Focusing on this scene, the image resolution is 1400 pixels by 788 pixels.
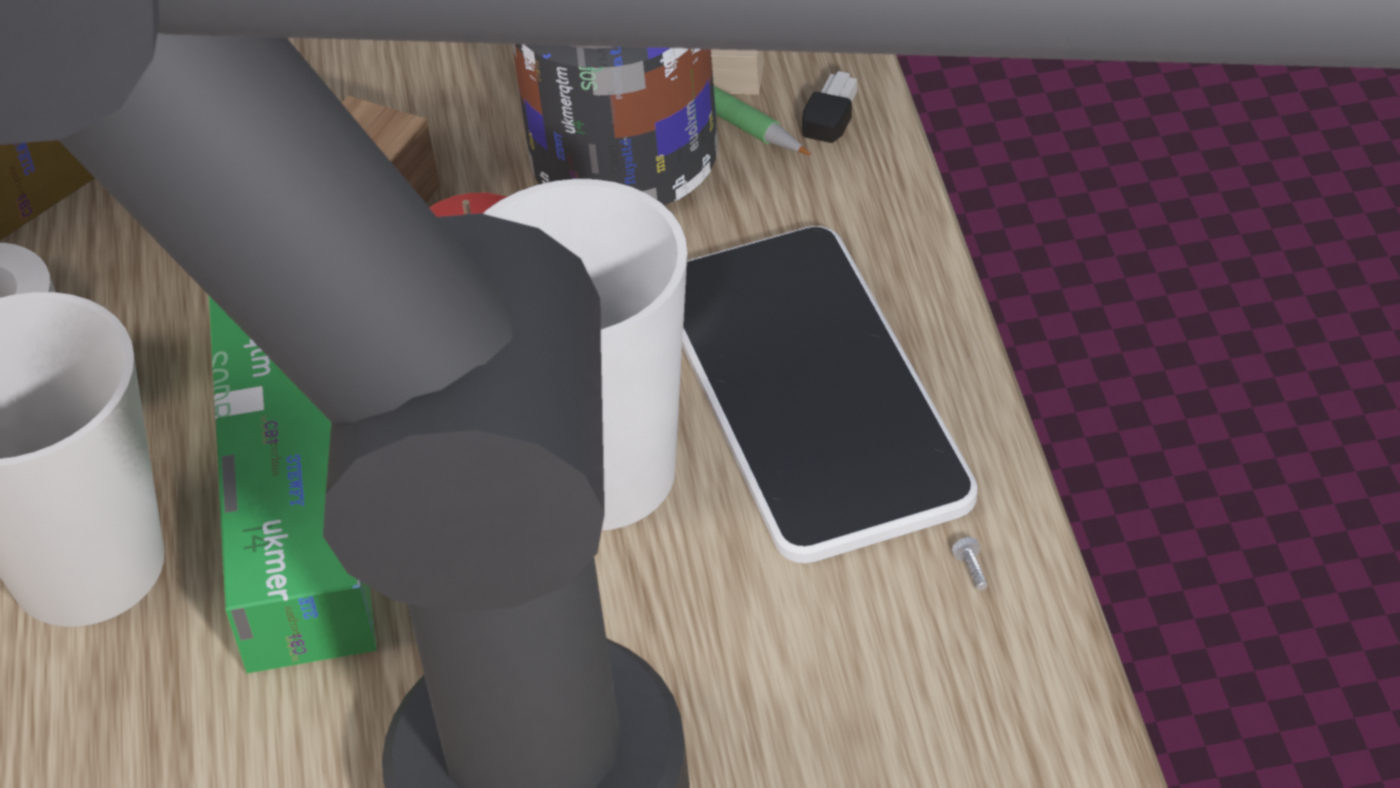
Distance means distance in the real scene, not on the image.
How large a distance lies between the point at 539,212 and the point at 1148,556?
1.148 m

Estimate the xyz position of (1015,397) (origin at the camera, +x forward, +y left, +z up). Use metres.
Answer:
(0.920, -0.118, -0.001)

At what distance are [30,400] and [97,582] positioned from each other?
0.071m

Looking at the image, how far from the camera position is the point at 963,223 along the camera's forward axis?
218.1 cm

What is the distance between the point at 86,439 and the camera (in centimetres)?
80.2

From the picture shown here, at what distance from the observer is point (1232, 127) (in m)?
2.245

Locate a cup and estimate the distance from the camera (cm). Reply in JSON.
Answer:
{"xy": [79, 484], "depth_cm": 81.4}

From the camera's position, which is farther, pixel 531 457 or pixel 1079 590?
pixel 1079 590

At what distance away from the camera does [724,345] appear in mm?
937

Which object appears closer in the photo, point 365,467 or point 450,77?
point 365,467

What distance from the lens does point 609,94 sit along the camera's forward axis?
3.109 ft

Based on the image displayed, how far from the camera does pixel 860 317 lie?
942 mm

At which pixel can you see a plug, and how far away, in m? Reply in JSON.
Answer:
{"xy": [829, 109], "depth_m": 1.020}

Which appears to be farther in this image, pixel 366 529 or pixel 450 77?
pixel 450 77

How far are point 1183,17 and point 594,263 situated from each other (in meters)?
0.375

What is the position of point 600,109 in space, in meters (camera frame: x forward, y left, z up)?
(0.953, 0.038, 0.110)

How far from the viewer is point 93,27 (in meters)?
0.521

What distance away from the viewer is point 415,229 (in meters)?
0.613

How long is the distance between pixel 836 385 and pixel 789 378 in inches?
0.71
